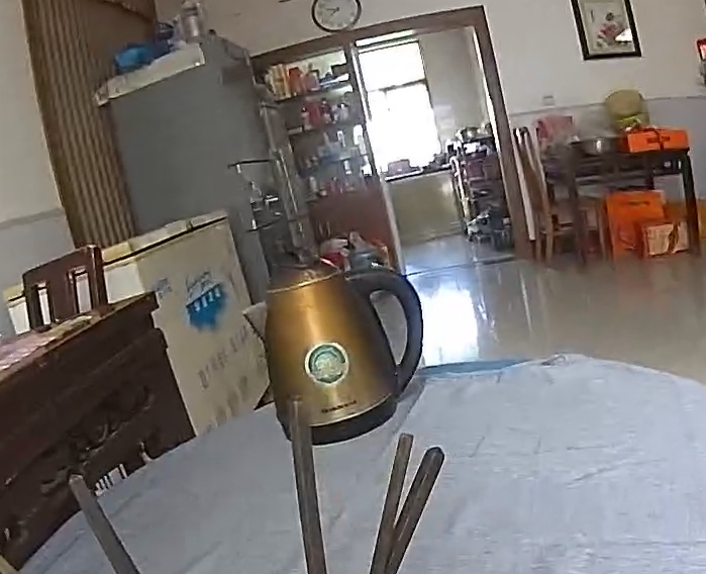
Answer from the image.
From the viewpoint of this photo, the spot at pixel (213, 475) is 0.738 m away.
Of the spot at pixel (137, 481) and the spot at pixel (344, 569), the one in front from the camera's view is the spot at pixel (344, 569).
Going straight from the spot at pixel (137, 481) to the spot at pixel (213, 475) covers 0.132 m.
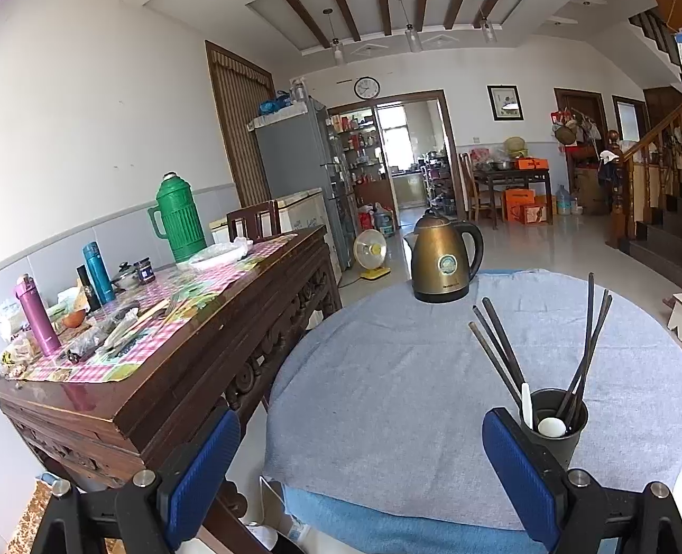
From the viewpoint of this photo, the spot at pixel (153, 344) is 0.431 m away.
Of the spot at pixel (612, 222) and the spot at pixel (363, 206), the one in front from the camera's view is the spot at pixel (612, 222).
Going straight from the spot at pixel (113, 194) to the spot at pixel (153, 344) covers 1.345 m.
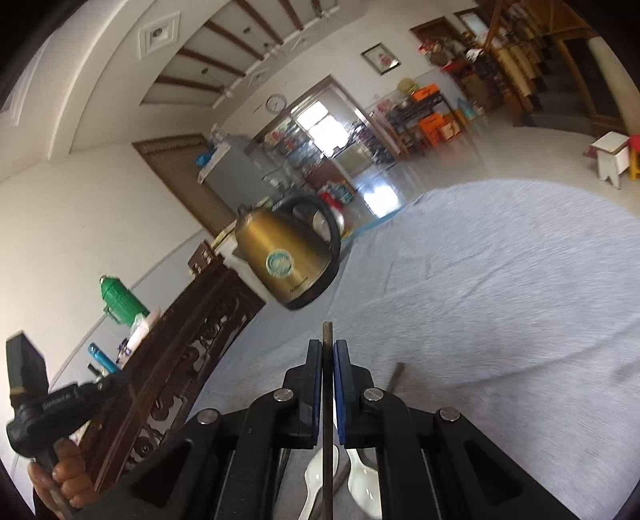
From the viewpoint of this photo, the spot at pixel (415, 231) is 0.388 m away.
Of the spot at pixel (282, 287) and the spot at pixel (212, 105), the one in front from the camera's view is the spot at pixel (282, 287).
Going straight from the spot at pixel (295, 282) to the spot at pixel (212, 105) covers 4.004 m.
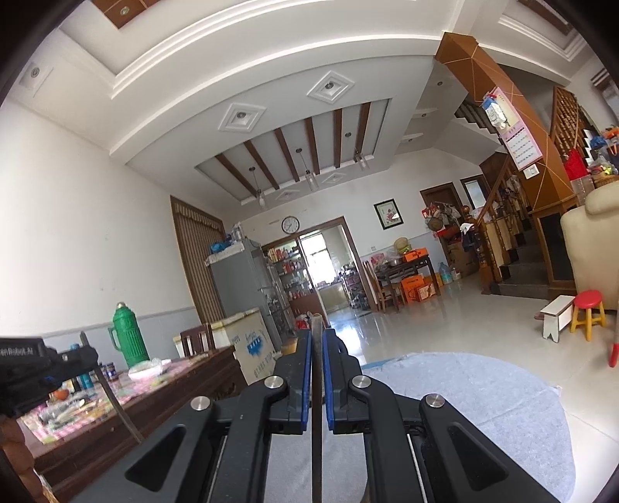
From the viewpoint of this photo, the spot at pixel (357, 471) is 0.299 m away.
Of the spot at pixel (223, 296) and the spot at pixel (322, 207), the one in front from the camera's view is the spot at pixel (223, 296).
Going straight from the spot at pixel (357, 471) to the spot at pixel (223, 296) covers 3.004 m.
